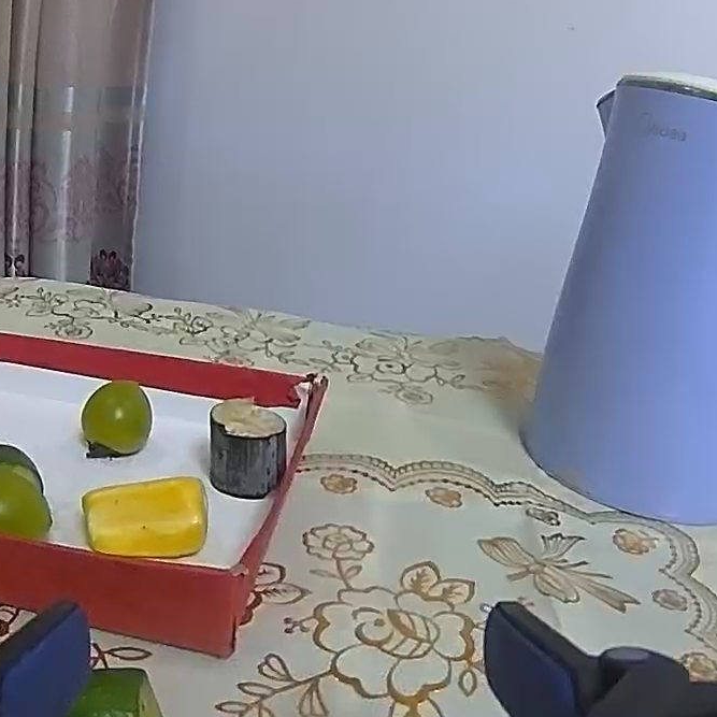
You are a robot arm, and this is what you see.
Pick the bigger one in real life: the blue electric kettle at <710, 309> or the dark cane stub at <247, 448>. blue electric kettle
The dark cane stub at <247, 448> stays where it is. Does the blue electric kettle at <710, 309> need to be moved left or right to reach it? left
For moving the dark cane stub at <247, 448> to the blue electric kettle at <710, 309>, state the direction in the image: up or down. up
